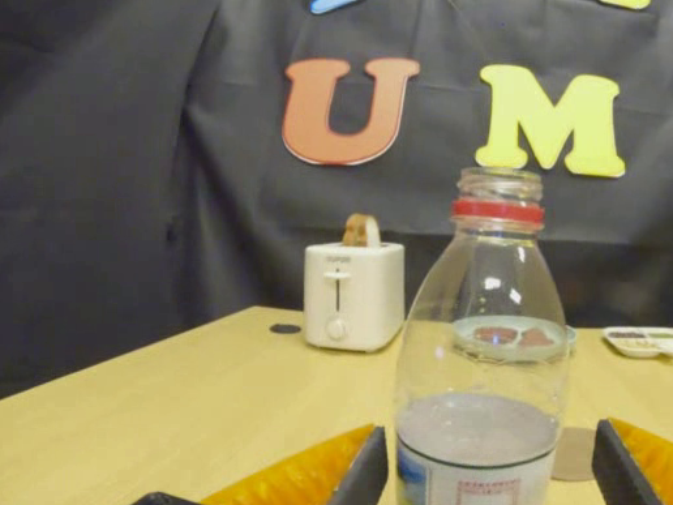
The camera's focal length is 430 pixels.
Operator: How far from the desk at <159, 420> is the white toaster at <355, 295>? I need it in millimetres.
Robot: 326 millimetres
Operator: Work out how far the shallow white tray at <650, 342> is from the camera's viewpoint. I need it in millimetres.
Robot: 512 millimetres
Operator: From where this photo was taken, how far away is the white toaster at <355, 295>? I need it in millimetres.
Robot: 584 millimetres
